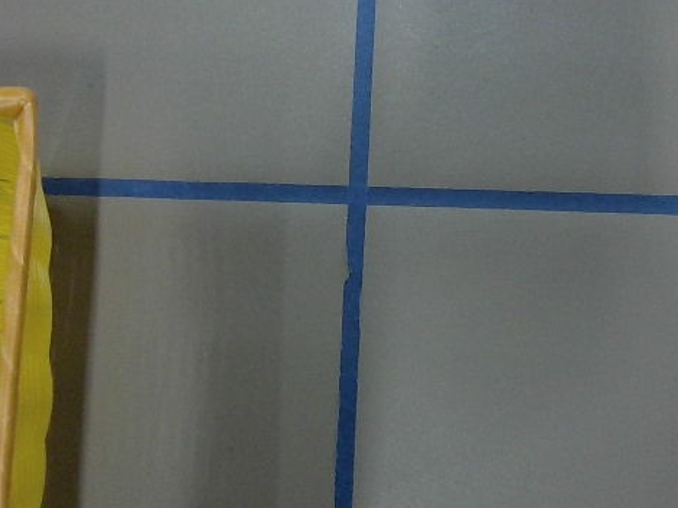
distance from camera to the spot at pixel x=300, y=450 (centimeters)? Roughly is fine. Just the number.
37
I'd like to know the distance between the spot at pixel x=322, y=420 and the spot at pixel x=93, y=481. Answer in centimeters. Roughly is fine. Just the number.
13
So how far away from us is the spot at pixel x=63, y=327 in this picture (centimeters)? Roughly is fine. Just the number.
39
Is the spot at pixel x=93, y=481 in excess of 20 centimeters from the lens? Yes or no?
yes
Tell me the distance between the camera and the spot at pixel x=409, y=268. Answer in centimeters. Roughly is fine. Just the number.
36
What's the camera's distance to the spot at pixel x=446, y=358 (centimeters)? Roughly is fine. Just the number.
35
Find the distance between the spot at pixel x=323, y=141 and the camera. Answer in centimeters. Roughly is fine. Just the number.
37
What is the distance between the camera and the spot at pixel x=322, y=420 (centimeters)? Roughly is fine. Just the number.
36
